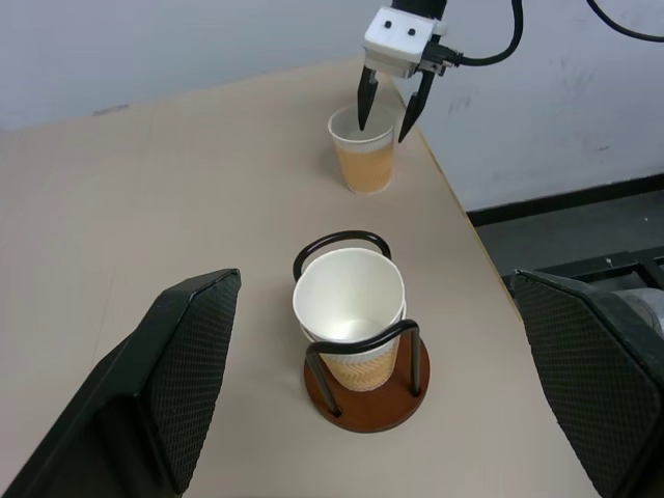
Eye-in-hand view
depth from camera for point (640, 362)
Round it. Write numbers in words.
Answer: six centimetres
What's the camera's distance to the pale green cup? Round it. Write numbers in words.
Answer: not in this picture
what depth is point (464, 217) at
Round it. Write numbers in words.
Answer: forty-three centimetres
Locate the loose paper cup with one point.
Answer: (363, 151)
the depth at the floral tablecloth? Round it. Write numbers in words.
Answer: no floral tablecloth visible
